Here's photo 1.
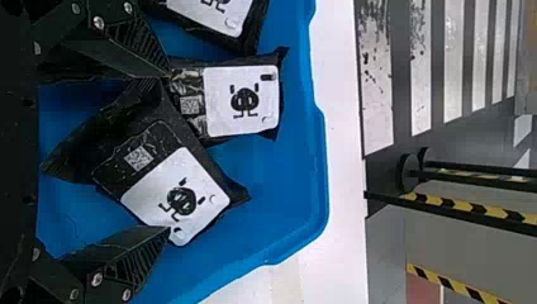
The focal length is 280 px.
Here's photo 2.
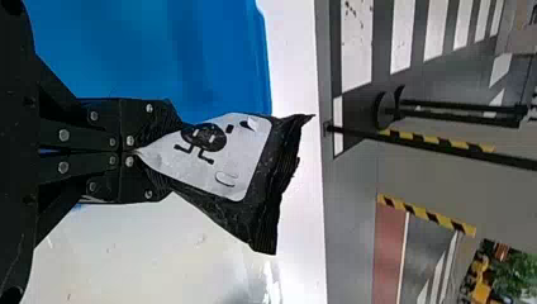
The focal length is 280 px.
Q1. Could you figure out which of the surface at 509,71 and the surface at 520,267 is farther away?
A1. Looks like the surface at 520,267.

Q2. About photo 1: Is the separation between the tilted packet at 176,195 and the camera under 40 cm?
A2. Yep.

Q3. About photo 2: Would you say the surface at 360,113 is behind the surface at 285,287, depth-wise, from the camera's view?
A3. Yep.

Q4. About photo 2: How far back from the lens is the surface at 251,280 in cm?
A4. About 45.5 cm.

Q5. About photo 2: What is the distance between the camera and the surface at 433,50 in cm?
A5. Around 285.2 cm.

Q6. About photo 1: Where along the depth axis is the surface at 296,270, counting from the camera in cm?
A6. Somewhere near 35.6 cm.

